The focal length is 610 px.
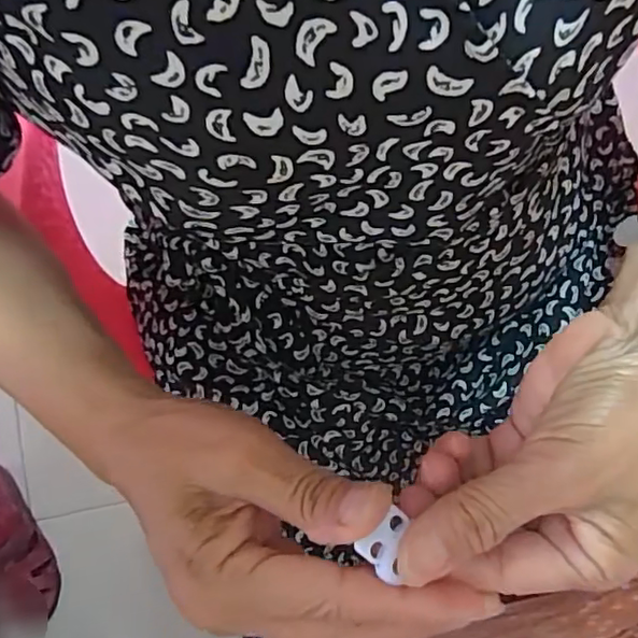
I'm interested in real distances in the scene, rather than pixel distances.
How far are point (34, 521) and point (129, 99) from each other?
0.788 meters

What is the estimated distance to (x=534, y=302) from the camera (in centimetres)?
41.0

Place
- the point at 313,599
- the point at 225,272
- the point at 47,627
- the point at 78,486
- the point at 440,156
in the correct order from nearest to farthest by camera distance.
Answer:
the point at 313,599 < the point at 440,156 < the point at 225,272 < the point at 47,627 < the point at 78,486

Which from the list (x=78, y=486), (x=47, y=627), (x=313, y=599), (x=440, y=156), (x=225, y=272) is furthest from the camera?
(x=78, y=486)

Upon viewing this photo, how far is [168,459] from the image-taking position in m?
0.210

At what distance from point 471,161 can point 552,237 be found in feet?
0.555

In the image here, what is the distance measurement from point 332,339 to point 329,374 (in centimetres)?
3.8

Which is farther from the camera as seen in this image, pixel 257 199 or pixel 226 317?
pixel 226 317

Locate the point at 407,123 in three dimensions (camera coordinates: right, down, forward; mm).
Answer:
(30, -61, 201)

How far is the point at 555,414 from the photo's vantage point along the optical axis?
0.580 feet

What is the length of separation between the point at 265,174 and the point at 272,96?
2.9 cm

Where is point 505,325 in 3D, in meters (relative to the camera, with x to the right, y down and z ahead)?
(0.132, 0.005, 0.414)

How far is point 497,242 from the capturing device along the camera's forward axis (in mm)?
330

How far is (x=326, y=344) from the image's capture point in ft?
1.324

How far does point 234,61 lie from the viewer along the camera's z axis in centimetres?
18.7

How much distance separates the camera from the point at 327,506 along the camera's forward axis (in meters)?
0.189

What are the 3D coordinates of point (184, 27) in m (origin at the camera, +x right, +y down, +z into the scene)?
(-0.034, -0.077, 0.183)

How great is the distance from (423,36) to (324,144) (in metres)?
0.045

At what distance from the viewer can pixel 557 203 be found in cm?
35.4

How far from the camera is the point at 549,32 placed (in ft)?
0.598

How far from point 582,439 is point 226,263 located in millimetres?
238

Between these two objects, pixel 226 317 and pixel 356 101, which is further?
pixel 226 317

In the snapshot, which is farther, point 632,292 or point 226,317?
point 226,317
